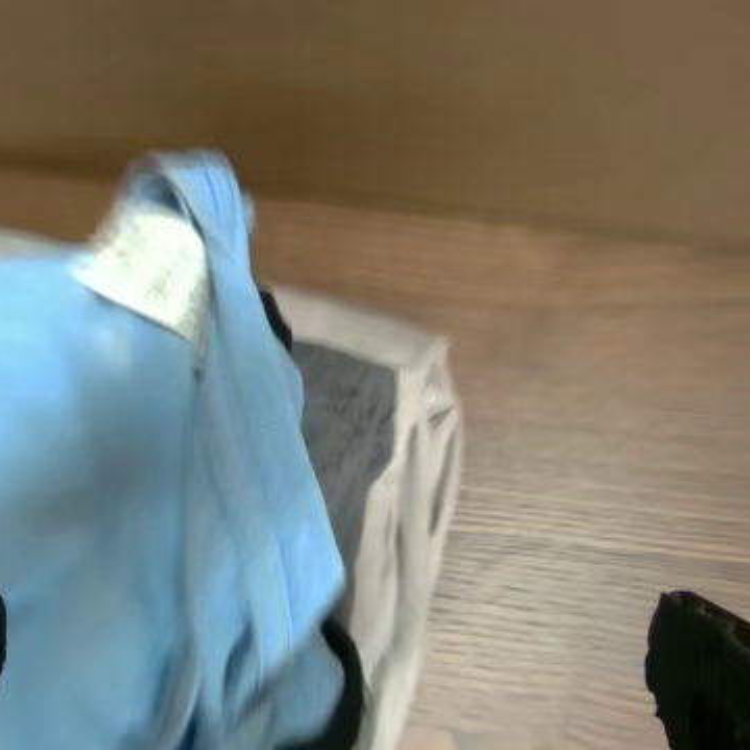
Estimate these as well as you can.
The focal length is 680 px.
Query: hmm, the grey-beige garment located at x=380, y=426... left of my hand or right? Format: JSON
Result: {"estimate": "right"}
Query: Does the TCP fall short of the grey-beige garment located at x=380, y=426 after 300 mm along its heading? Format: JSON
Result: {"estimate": false}
